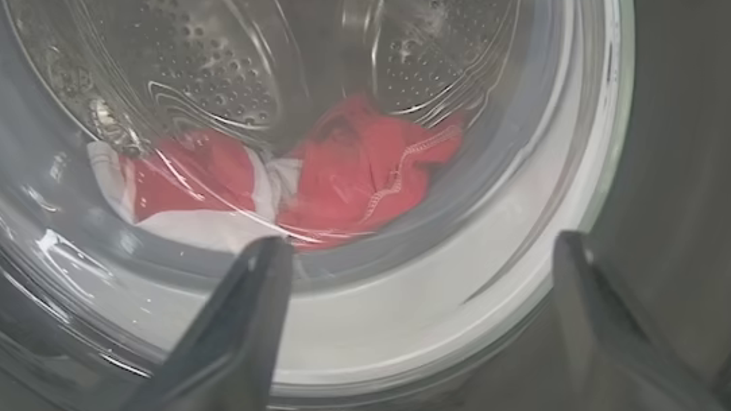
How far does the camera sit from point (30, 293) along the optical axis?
1.186ft

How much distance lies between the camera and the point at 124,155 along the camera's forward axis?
40.5cm

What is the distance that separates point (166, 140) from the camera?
16.12 inches

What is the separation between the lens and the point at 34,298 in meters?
0.362

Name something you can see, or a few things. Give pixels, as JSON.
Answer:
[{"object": "clothes", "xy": [352, 173]}]

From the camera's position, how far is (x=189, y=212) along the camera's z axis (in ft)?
1.323

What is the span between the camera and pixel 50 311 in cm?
36.5

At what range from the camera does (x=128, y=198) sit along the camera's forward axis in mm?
401

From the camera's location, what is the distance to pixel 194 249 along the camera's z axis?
391 mm

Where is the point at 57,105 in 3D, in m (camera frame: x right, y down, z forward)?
(-0.174, -0.057, 0.384)
